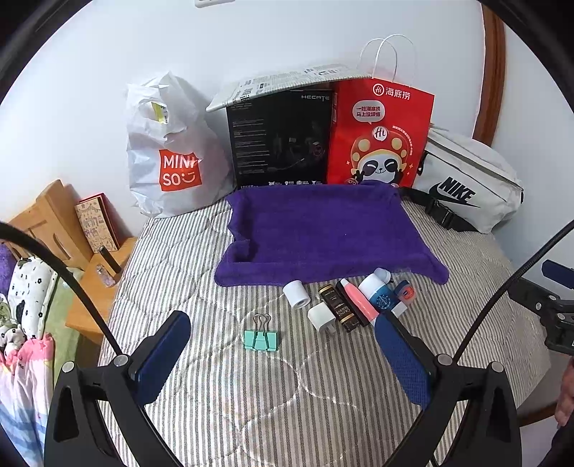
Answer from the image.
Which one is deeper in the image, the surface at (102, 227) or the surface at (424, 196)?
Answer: The surface at (102, 227).
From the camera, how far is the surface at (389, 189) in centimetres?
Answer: Approximately 44.0 centimetres.
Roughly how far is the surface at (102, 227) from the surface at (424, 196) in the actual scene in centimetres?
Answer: Approximately 99.1 centimetres.
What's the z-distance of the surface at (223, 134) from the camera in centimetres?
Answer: Approximately 41.2 centimetres.
